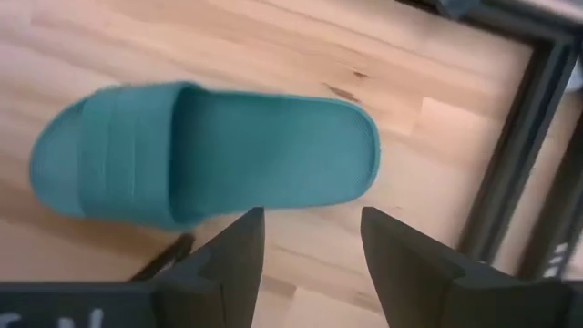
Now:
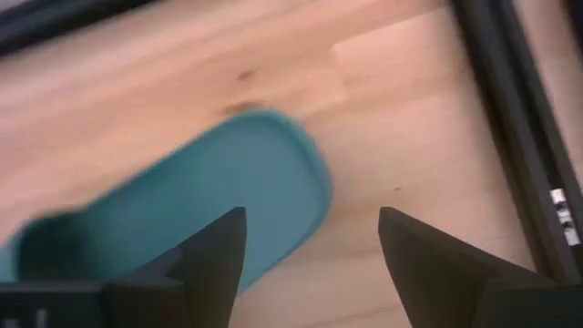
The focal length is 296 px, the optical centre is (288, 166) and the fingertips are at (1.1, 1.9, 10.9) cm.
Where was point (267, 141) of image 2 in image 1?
[351, 130]
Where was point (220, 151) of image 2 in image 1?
[319, 116]
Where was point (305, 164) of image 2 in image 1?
[365, 160]
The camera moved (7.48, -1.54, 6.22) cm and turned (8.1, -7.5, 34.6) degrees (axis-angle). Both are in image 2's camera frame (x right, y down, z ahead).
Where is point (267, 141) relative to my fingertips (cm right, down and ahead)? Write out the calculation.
Same point in image 1: (351, 130)
Lens distortion: small
Without the rotation = (351, 130) rotated by (-8.1, 7.5, -34.6) degrees = (369, 128)
Shift in x = 369 - 267 = 102 px
Pixels from centre = 369 - 288 = 81 px
Depth = (focal length · move right - pixels from centre · move ahead) / shift = (296 · 7.48 - 81 · 6.22) / 102 = (2214.08 - 503.82) / 102 = 1710.26 / 102 = 16.8 cm
Right of the camera = (x - centre x) · depth / focal length = (267 - 288) · 16.8 / 296 = -1.2 cm
Down from the camera = (y - centre y) · depth / focal length = (141 - 166) · 16.8 / 296 = -1.4 cm
Offset = (right, down, depth) - fingertips = (-1.2, -1.4, 16.8) - (1.1, 1.9, 10.9) = (-2.3, -3.3, 5.9) cm
Between the fingers? no
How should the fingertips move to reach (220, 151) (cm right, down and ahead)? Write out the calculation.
Same point in image 1: (319, 116)
Lens distortion: small
Without the rotation = (319, 116) rotated by (-8.1, 7.5, -34.6) degrees = (334, 135)
Shift in x = 334 - 220 = 114 px
Pixels from centre = 334 - 288 = 46 px
Depth = (focal length · move right - pixels from centre · move ahead) / shift = (296 · 7.48 - 46 · 6.22) / 114 = (2214.08 - 286.12) / 114 = 1927.96 / 114 = 16.9 cm
Right of the camera = (x - centre x) · depth / focal length = (220 - 288) · 16.9 / 296 = -3.9 cm
Down from the camera = (y - centre y) · depth / focal length = (151 - 166) · 16.9 / 296 = -0.9 cm
Offset = (right, down, depth) - fingertips = (-3.9, -0.9, 16.9) - (1.1, 1.9, 10.9) = (-5.0, -2.8, 6.0) cm
Between the fingers? no
